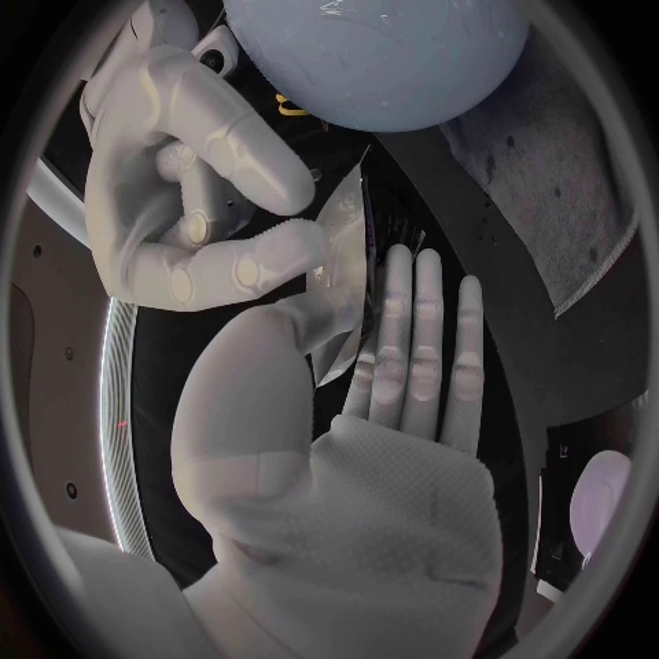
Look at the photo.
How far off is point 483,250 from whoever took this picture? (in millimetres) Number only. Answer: 175
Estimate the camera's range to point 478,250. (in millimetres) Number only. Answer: 183
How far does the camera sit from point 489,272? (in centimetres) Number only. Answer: 17.7
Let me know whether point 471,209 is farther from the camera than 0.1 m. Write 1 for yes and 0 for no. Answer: 1
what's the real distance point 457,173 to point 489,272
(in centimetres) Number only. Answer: 10.6
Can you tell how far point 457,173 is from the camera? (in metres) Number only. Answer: 0.171
